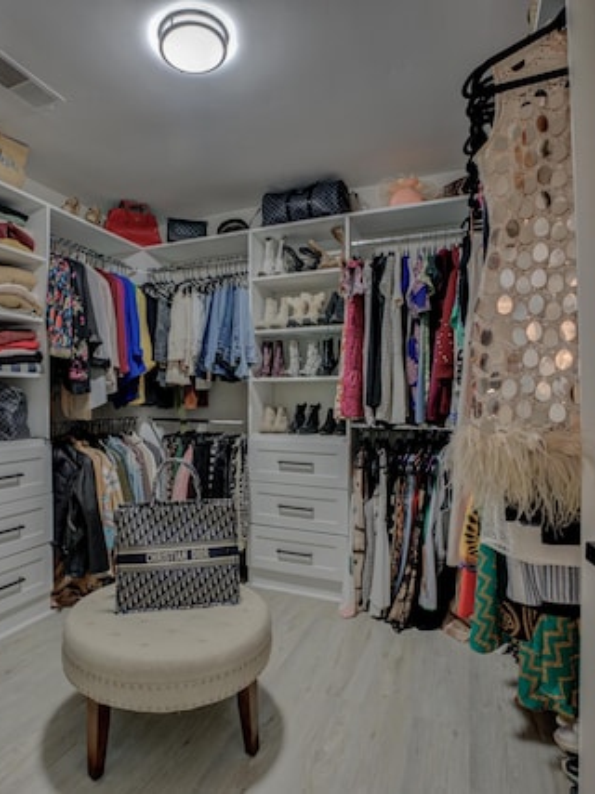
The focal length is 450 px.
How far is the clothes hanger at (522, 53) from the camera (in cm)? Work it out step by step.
Opposite edges: (461, 95), (566, 23)
Physical size parallel to the image plane ≈ 26.0 cm
Apparent size = √((566 - 461)² + (95 - 23)²) = 127 px
Distance from the camera = focal length × physical size / apparent size = 450 × 26.0 / 127 = 92.1 cm
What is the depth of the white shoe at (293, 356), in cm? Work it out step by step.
Opposite edges: (294, 340), (293, 377)
Physical size parallel to the image plane ≈ 23.2 cm
Apparent size = √((294 - 293)² + (377 - 340)²) = 37 px
Distance from the camera = focal length × physical size / apparent size = 450 × 23.2 / 37 = 282.2 cm
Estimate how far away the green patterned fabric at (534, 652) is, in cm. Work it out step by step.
Opposite edges: (481, 544), (574, 719)
Physical size parallel to the image plane ≈ 44.3 cm
Apparent size = √((574 - 481)² + (719 - 544)²) = 198 px
Distance from the camera = focal length × physical size / apparent size = 450 × 44.3 / 198 = 100.7 cm
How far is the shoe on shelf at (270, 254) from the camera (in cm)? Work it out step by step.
Opposite edges: (271, 237), (271, 275)
Physical size parallel to the image plane ≈ 24.1 cm
Apparent size = 275 - 237 = 38 px
Distance from the camera = focal length × physical size / apparent size = 450 × 24.1 / 38 = 285.4 cm
